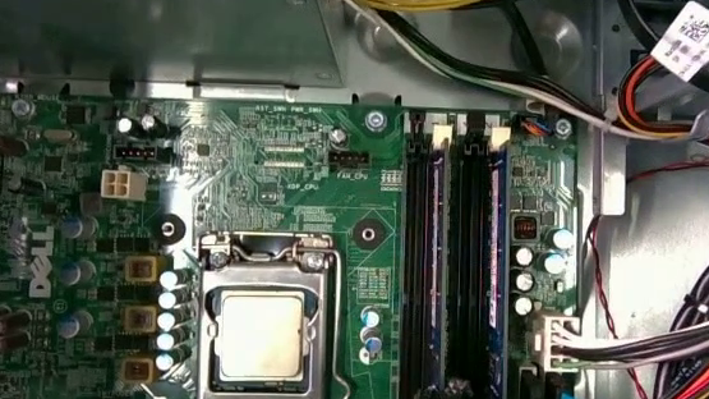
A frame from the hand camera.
How wide must the gripper open to fit around the silver square processor seen at (x=259, y=342)? In cm, please. Leave out the unit.
3.0
